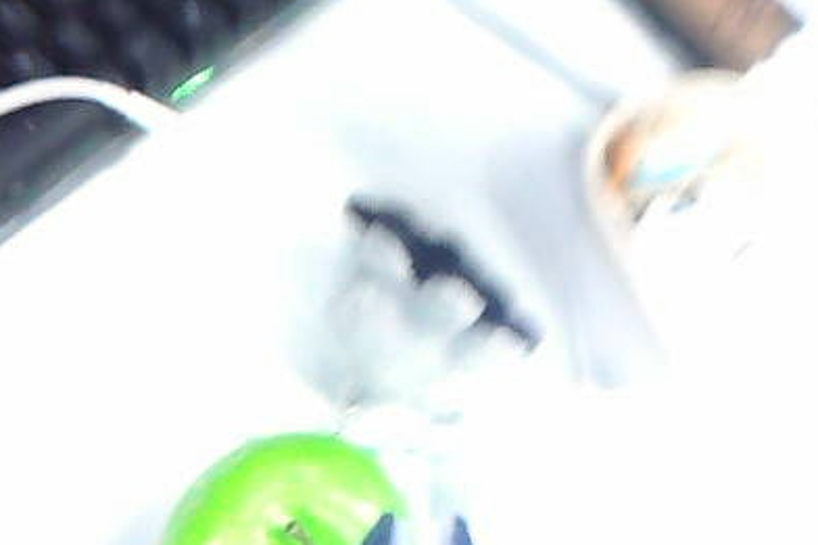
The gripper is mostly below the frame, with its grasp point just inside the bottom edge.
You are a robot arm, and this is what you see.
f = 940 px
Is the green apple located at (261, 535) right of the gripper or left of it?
left
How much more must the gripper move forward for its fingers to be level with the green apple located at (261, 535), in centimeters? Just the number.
11.2
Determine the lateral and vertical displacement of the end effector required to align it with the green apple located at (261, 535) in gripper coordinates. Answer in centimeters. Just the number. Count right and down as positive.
-6.1, 13.9
